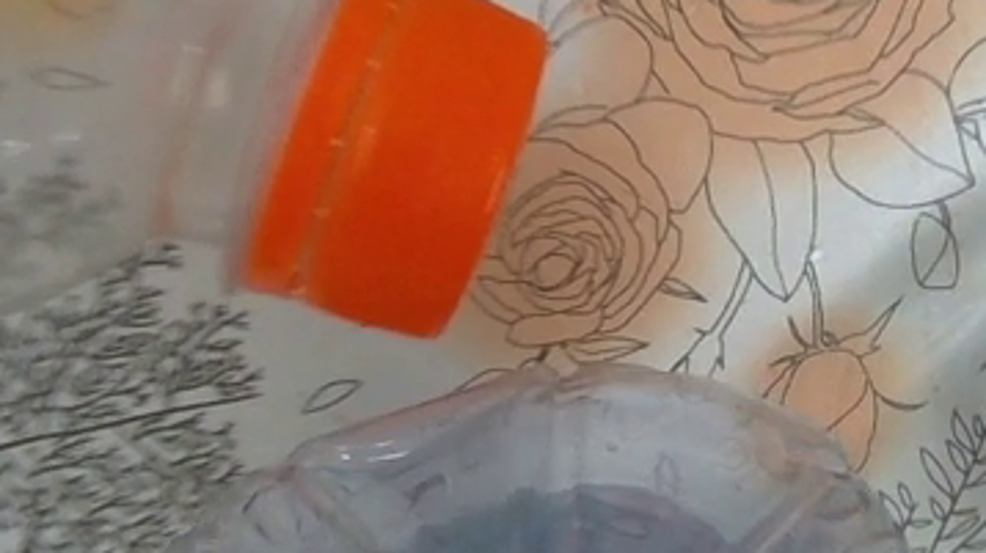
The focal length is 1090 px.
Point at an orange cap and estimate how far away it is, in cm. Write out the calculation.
Pixel: (392, 141)
Endpoints: (284, 110), (505, 189)
Span in the image = √((505 − 284)² + (189 − 110)²) = 235 px
True span ≈ 1.8 cm
Depth = focal length × true span / span in the image = 1090 × 1.8 / 235 = 8.3 cm
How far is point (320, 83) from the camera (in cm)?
8.2
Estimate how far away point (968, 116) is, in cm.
12.6
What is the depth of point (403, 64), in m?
0.08
